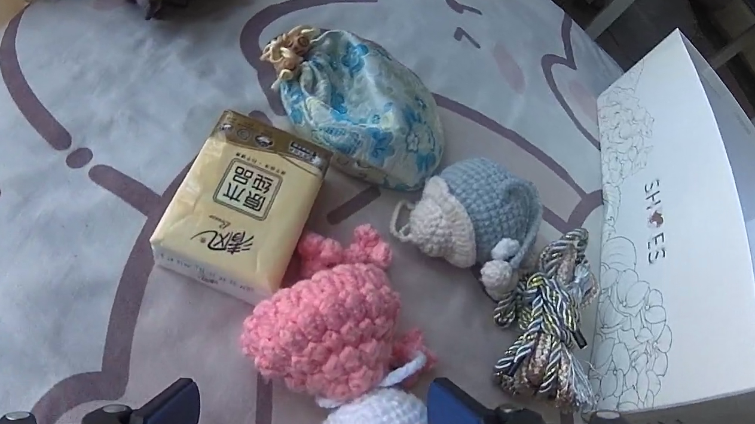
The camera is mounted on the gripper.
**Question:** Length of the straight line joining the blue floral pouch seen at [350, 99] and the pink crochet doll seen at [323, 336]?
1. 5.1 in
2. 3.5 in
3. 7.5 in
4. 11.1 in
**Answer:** 1

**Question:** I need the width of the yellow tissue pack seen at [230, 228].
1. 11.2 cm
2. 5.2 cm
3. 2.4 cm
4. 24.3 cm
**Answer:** 2

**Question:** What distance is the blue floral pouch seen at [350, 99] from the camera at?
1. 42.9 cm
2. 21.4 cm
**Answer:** 2

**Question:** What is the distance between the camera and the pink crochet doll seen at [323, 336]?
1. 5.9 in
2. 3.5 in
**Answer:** 1

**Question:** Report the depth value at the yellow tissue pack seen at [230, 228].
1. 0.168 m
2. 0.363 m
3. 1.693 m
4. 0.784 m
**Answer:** 1

